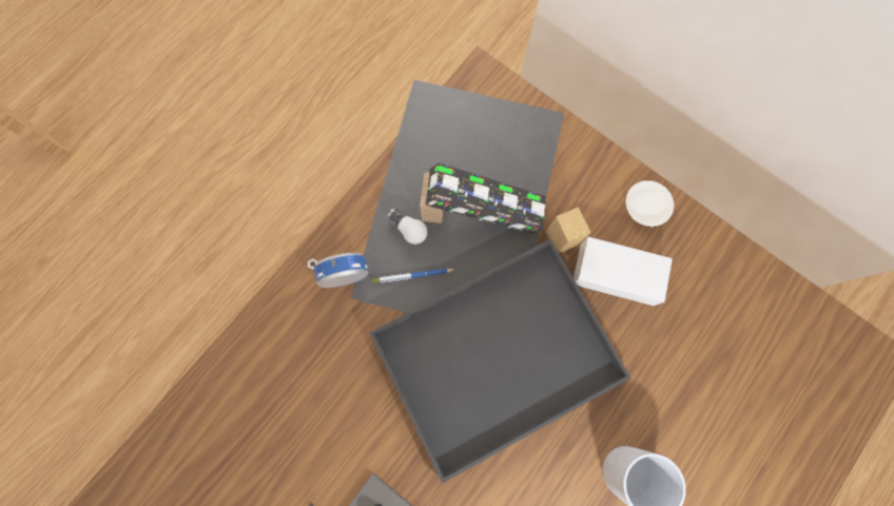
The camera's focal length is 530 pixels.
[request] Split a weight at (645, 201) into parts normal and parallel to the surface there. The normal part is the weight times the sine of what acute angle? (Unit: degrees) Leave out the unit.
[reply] 90
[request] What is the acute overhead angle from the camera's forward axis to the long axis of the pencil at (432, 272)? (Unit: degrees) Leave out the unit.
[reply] 80
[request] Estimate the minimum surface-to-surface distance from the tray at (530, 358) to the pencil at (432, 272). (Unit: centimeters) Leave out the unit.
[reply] 3
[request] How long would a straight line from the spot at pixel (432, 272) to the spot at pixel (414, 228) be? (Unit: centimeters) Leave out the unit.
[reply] 8
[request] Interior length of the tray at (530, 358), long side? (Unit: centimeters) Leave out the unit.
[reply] 33
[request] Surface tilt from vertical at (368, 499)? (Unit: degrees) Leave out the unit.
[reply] 90
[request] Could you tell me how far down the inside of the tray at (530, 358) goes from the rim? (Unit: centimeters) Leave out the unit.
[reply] 3
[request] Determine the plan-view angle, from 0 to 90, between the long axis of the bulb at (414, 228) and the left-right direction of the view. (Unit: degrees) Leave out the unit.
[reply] 38
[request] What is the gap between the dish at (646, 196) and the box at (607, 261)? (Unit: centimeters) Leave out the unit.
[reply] 6
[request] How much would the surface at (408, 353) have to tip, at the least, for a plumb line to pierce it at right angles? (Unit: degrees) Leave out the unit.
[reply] 0
